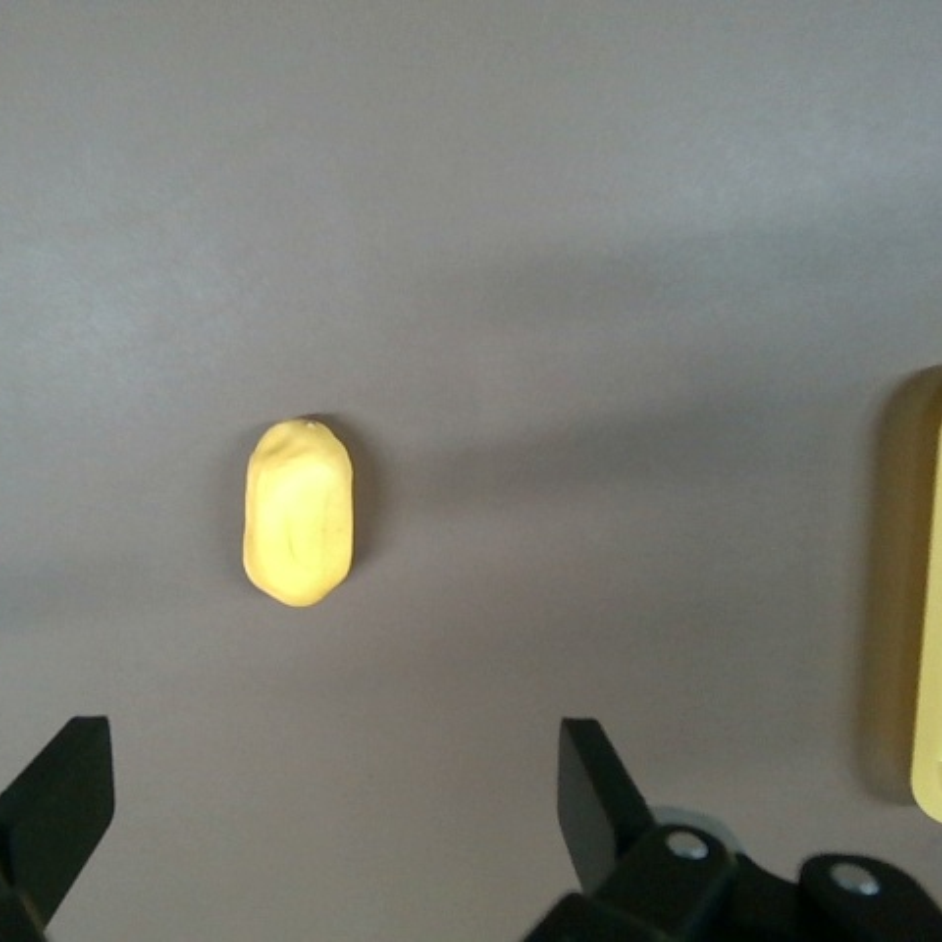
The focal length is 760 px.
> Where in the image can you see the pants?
pants not found
